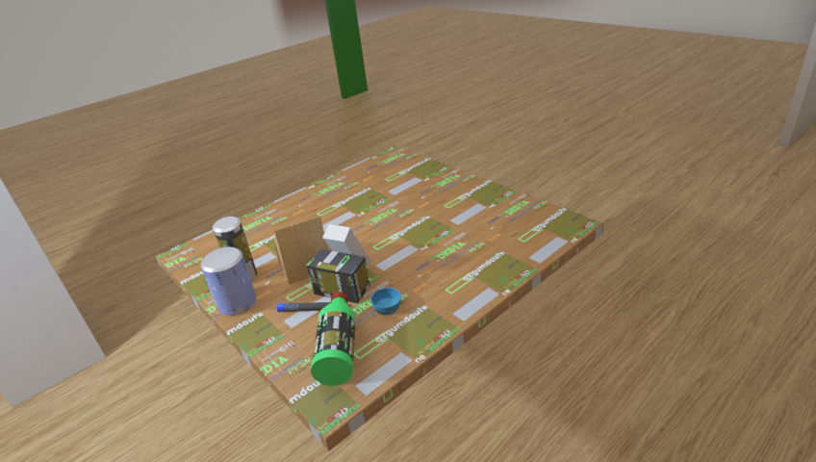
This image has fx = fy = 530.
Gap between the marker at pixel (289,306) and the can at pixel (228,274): 0.054 meters
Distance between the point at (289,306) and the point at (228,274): 0.122 meters
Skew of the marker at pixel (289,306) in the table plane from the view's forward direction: 83 degrees
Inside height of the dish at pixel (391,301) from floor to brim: 0.020 meters
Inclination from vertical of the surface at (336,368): 0 degrees
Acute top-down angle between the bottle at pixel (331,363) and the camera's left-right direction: 88 degrees
